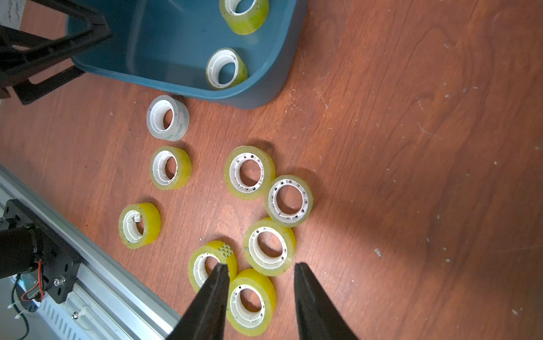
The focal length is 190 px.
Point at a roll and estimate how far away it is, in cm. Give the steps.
Location: (142, 213)
Edges: (119, 230), (160, 220)
Size in pixels = sqrt((160 - 119)^2 + (230 - 220)^2) = 42 px
True size: about 5.1 cm
Distance = focal length * true size / size in pixels = 190 * 5.1 / 42 = 23.1 cm
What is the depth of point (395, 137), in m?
0.156
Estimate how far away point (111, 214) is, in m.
0.260
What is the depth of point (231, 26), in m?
0.199
